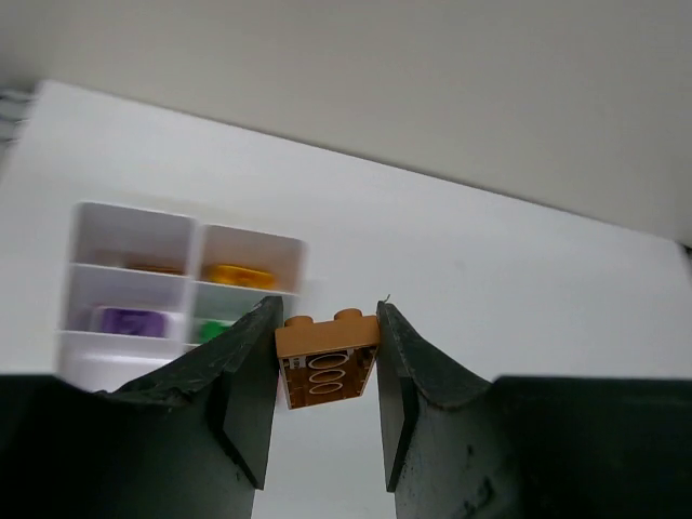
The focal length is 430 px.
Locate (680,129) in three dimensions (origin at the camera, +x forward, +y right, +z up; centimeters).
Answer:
(55.1, 43.9, 17.6)

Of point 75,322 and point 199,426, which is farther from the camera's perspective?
point 75,322

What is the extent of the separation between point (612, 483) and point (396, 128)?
583 millimetres

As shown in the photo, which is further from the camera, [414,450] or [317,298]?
[317,298]

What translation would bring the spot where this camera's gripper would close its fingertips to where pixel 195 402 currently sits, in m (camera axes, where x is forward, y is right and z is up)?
(-0.085, -0.017, -0.005)

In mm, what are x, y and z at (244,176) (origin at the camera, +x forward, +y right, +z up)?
(553, -132, 113)

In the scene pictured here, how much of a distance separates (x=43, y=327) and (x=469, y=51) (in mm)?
522

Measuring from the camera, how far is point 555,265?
2.257 ft

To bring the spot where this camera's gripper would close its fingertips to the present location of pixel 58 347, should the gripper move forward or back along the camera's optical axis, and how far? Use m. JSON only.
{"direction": "forward", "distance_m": 0.191}

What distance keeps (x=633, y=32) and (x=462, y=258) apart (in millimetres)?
326

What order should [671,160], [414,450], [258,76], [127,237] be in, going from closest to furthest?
[414,450]
[127,237]
[258,76]
[671,160]

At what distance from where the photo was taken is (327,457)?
0.454 meters

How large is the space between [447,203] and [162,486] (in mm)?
637

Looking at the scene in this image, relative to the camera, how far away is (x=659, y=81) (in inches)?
18.97

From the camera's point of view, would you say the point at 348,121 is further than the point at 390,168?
No

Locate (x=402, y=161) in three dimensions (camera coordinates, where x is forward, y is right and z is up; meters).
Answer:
(0.641, 0.085, 0.154)

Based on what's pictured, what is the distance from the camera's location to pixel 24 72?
0.509 meters

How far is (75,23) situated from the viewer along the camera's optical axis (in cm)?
44.7

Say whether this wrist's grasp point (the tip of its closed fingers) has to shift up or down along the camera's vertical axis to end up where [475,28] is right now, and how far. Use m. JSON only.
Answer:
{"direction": "up", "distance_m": 0.258}

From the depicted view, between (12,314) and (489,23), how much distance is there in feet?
1.811

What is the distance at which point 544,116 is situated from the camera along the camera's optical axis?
0.542 metres

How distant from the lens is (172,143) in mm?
536

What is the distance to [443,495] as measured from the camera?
0.195 feet

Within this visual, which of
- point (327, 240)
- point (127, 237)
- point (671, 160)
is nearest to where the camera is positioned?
point (127, 237)

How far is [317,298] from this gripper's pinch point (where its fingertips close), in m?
0.375

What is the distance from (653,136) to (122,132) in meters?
0.691

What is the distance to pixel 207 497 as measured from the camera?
0.244ft
